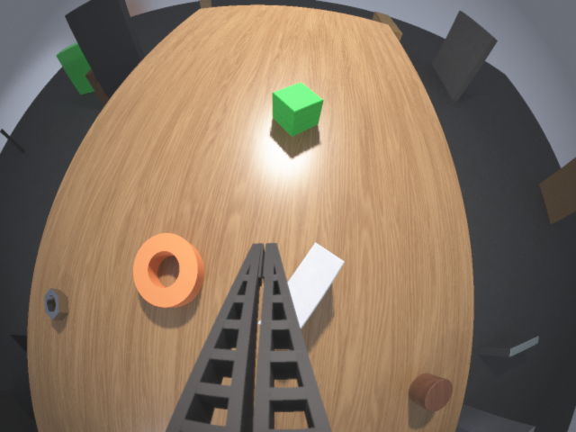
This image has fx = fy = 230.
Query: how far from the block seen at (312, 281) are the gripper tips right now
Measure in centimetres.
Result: 6.0
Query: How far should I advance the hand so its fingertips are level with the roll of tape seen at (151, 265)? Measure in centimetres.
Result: 4.7
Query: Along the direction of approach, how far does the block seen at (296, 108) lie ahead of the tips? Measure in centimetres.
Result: 15.4
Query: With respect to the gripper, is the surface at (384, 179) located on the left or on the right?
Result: right
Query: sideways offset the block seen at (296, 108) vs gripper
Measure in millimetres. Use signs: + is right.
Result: 23
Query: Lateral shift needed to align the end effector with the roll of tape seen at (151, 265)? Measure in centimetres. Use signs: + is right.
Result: -10.9
